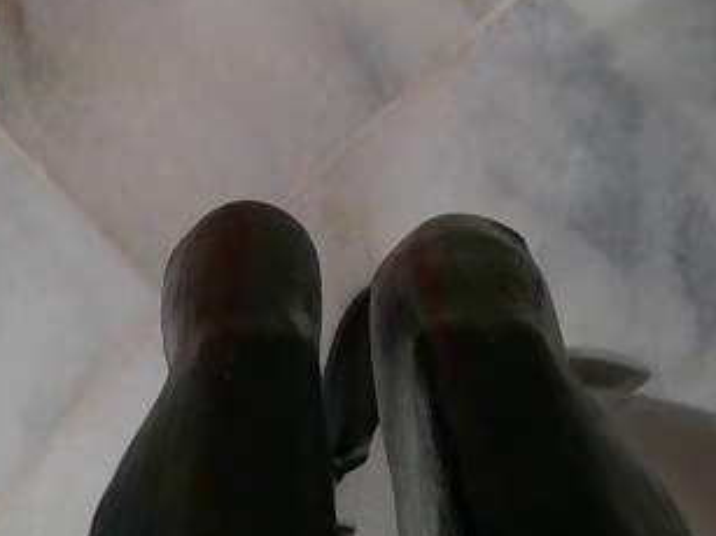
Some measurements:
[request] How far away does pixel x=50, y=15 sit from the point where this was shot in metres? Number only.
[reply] 0.619
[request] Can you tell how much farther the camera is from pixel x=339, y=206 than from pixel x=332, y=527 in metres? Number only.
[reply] 0.577
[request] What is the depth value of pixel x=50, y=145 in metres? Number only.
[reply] 0.622
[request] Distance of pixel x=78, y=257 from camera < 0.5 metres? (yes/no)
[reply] No.
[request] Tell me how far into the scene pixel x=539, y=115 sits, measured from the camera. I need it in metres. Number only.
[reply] 0.656
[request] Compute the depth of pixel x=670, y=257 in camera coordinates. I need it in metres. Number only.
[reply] 0.667
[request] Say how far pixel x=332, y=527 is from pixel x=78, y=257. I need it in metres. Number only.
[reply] 0.590
